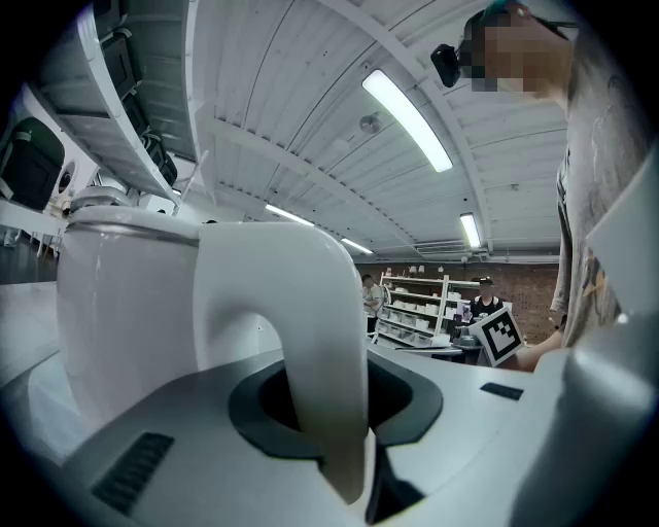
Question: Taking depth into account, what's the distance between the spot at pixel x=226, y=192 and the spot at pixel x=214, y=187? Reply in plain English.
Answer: Somewhere around 0.32 m.

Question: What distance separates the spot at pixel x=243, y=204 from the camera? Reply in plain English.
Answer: It's about 4.21 m away.

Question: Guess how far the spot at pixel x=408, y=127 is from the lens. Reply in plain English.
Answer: That's 1.01 m.

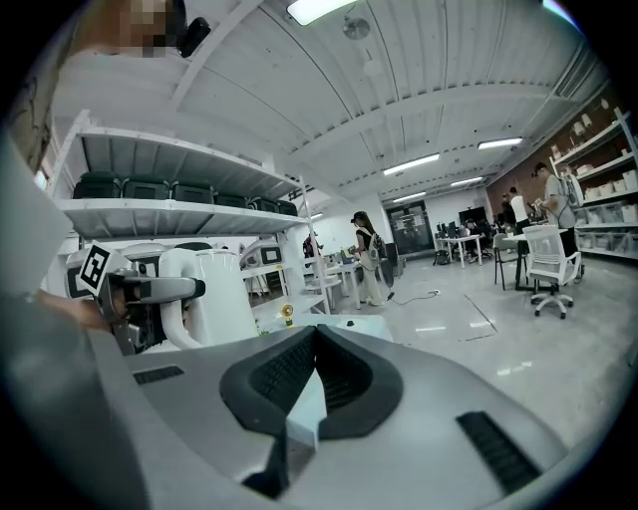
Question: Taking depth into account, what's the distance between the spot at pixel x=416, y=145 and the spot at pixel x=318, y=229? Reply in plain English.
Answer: Somewhere around 3.90 m.

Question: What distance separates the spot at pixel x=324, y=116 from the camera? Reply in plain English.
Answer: It's about 1.73 m away.

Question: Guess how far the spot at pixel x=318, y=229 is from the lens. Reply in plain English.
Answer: That's 5.45 m.

